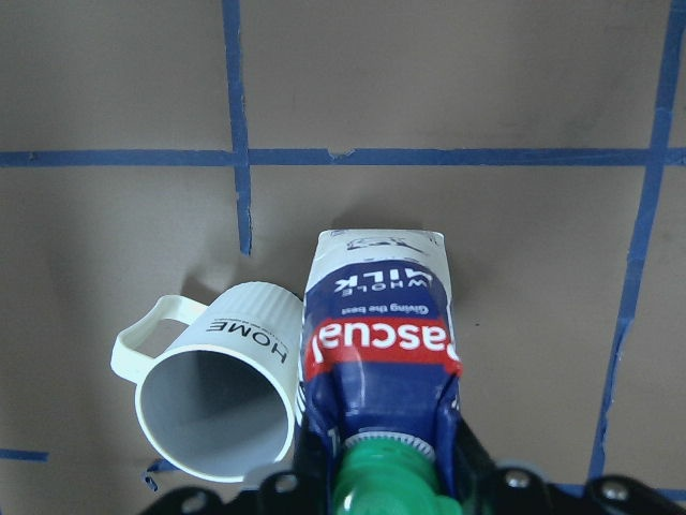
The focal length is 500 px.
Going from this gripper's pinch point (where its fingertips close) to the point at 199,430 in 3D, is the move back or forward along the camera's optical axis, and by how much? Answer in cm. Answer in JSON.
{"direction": "forward", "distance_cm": 12.9}

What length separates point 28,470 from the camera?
402 millimetres

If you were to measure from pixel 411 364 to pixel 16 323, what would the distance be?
33.8cm

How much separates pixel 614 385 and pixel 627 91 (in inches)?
7.40

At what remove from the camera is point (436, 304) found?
168mm

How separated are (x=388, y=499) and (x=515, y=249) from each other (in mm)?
217

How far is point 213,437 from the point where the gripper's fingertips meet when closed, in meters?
0.16

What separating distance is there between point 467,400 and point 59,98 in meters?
0.33

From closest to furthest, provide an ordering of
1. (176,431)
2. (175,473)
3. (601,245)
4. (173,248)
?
(176,431), (601,245), (173,248), (175,473)

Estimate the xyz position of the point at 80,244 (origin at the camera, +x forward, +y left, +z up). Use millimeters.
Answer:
(334, 181, 7)

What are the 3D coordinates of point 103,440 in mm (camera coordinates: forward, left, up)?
(385, 192, -145)

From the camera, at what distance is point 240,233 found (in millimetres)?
321

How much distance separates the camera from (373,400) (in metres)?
0.14

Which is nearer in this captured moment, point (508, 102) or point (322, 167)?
point (508, 102)

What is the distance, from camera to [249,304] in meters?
0.30

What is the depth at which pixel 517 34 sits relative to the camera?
0.886 feet

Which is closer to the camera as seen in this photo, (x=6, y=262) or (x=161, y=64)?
(x=161, y=64)

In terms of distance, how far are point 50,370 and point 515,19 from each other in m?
0.39

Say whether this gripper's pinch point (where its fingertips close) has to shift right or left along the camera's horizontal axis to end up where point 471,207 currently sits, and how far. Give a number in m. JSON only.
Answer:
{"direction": "right", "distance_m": 0.063}

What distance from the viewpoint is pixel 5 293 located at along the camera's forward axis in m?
0.35

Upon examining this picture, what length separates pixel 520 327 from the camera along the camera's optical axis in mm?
323

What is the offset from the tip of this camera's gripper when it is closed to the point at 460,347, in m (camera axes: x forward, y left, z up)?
(0.172, -0.063, -0.002)

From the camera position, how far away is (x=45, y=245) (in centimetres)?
33.7

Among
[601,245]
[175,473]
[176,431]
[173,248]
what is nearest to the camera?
[176,431]

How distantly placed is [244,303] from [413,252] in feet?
0.41

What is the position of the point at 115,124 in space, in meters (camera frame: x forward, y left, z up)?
(0.306, 0.145, 0.080)
